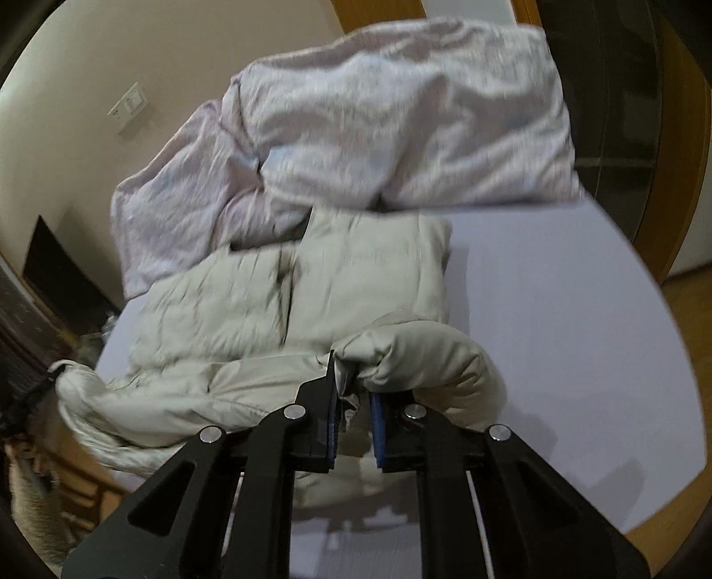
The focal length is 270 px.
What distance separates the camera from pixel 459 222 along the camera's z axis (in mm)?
399

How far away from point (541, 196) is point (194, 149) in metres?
0.664

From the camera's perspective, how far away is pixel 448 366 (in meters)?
0.092

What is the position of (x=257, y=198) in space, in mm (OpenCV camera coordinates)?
(-194, -184, 510)

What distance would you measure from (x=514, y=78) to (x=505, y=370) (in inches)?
17.27

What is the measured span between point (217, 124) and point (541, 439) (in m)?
0.708

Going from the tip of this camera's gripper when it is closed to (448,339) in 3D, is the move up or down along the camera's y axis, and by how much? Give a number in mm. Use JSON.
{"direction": "up", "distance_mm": 19}

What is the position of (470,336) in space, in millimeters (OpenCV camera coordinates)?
(124, 50, 273)

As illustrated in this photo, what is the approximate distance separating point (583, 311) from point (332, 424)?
31.4 cm

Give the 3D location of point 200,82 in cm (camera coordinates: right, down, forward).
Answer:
(-35.5, -47.6, 42.3)

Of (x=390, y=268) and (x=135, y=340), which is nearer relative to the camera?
(x=390, y=268)

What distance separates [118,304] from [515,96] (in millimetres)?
1511

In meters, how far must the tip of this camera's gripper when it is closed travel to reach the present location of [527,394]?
0.194

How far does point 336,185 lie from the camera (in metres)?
0.434

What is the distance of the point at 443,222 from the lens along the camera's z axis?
1.078ft

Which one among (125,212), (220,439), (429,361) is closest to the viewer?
(220,439)

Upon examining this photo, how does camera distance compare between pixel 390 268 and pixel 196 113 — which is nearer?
pixel 390 268

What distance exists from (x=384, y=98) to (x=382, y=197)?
0.557 feet

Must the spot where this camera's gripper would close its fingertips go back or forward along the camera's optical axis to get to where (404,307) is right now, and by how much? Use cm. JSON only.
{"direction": "forward", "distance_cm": 13.0}

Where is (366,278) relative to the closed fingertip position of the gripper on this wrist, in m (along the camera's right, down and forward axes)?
(0.012, -0.049, 0.165)

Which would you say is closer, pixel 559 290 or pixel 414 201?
pixel 559 290

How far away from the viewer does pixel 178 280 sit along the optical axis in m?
0.405

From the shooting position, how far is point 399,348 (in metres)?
0.085

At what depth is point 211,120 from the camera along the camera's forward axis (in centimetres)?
43.9

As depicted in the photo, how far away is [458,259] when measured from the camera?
1.151 ft

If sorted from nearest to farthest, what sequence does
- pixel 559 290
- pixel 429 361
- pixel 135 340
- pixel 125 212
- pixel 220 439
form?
pixel 220 439, pixel 429 361, pixel 559 290, pixel 135 340, pixel 125 212

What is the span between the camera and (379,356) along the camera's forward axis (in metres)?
0.087
